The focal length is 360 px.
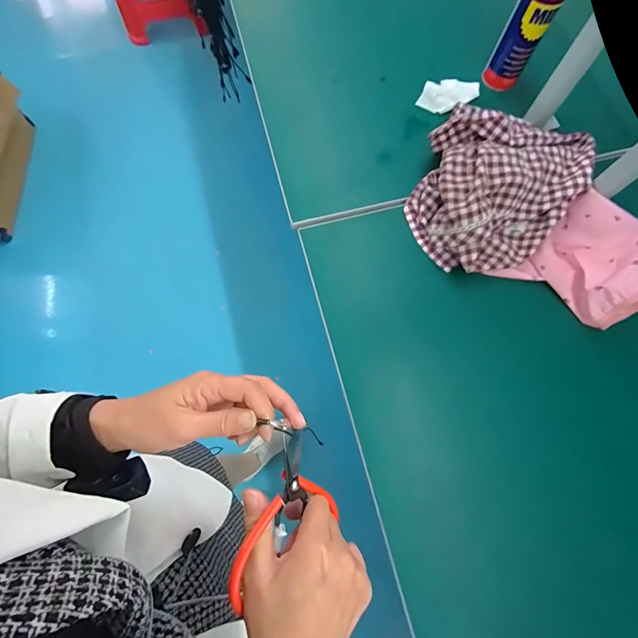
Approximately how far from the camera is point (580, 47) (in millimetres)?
539

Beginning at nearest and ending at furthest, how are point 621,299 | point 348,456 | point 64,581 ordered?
point 64,581, point 621,299, point 348,456

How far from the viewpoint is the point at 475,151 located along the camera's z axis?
1.843ft

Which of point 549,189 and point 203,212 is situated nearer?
point 549,189

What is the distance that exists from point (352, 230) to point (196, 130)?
1288 millimetres

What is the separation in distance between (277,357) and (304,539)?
1.590 m

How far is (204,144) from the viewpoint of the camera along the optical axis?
1618 mm

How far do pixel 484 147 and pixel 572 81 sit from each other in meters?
0.195

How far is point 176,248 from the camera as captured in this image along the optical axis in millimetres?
1776

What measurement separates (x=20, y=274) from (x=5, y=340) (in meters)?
0.314

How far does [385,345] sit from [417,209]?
51.8 cm

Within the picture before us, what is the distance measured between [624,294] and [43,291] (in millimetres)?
2121

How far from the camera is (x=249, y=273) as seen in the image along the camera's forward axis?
1.813 metres

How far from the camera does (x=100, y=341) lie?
1.816 m

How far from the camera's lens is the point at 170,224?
1750 millimetres

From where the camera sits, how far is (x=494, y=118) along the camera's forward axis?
57.8cm

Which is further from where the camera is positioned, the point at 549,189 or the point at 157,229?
the point at 157,229

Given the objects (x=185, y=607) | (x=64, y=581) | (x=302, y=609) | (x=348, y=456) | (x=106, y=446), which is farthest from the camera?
(x=348, y=456)

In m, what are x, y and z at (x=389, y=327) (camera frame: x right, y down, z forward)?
(0.204, 0.026, 1.033)

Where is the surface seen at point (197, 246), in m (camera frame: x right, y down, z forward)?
(-0.605, -0.361, 1.776)

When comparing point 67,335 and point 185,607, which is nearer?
point 185,607

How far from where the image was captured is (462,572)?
98.5 centimetres

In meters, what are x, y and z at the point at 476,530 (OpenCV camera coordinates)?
(0.466, 0.628, 1.061)
